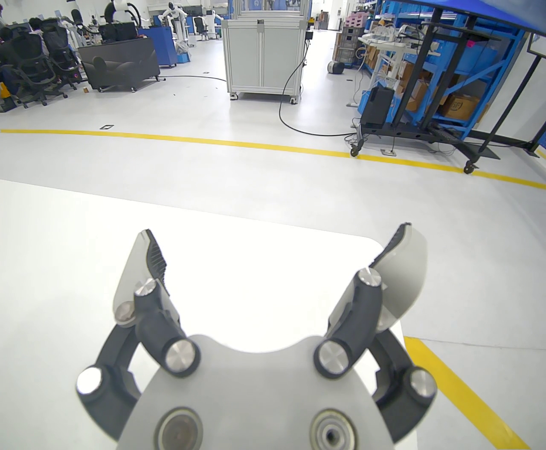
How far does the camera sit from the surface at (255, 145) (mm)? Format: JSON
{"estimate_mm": 1810}
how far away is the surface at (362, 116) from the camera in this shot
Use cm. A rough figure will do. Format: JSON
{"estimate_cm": 175}
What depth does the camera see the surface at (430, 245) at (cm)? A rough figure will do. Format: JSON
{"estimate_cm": 108}
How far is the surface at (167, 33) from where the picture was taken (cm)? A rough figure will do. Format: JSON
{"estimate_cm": 344}
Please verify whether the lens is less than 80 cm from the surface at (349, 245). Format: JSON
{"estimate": true}
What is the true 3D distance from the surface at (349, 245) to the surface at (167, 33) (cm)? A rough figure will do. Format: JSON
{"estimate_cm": 498}
